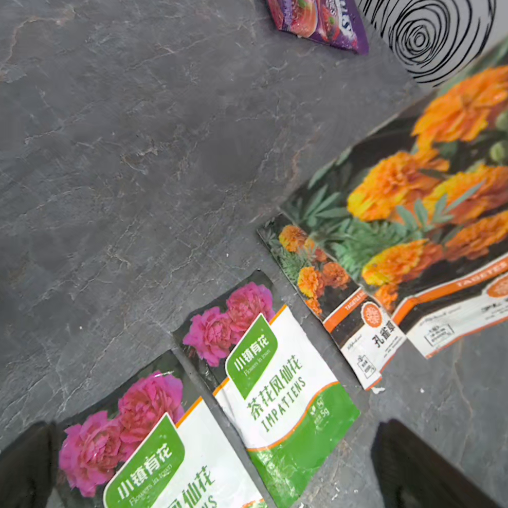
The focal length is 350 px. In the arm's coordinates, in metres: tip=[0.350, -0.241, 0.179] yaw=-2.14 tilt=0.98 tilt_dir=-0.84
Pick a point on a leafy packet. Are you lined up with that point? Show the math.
Leafy packet: pixel (284, 401)
Where the gripper would land if it went straight down: (122, 424)
Gap right in the picture ≈ 0.129 m
Gap up in the picture ≈ 0.016 m
Picture right, in the arm's axes = (cos(yaw), sin(yaw)) = (cos(-2.14), sin(-2.14)) = (-0.539, -0.842)
Picture up, in the arm's axes = (-sin(yaw), cos(yaw)) = (0.842, -0.539)
Move = gap right × picture right + gap up × picture up = 0.129 × (-0.539, -0.842) + 0.016 × (0.842, -0.539) = (-0.056, -0.117) m
Target = tip + move = (0.350, -0.241) + (-0.056, -0.117) = (0.294, -0.358) m
Length of the move = √((-0.056)² + (-0.117)²) = 0.130 m
Lined up (within 0.02 m)? 0.130 ≥ 0.02, so no
